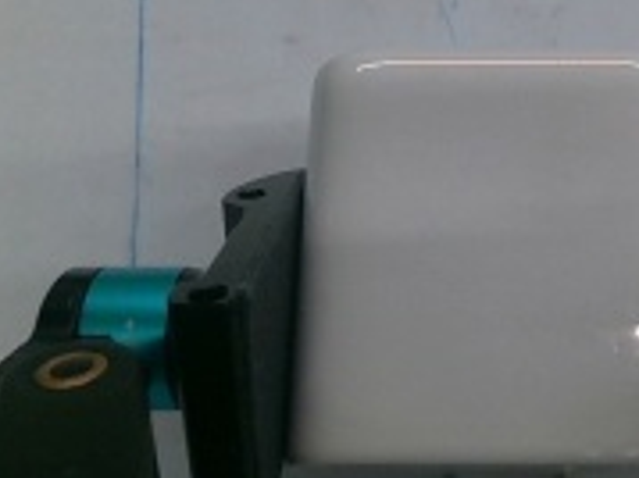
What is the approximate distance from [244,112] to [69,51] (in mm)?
34

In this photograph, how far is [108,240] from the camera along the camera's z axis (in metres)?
0.12

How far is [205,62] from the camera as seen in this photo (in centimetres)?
13.7

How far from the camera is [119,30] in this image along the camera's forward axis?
0.466 feet

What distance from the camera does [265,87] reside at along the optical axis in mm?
134

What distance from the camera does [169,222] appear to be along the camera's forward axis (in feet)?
0.41

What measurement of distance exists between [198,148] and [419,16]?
0.149 ft

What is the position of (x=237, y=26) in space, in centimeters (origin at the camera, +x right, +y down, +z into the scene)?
(-1.4, -3.8, 14.0)

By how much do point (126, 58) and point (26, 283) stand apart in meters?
0.04

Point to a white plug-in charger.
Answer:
(512, 272)

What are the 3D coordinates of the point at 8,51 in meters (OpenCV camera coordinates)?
(-0.053, -0.033, 0.143)

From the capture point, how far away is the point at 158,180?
0.13 m

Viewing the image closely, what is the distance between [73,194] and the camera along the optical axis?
12.9 centimetres

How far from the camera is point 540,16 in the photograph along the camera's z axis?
0.13 meters

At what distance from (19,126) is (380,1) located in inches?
2.56
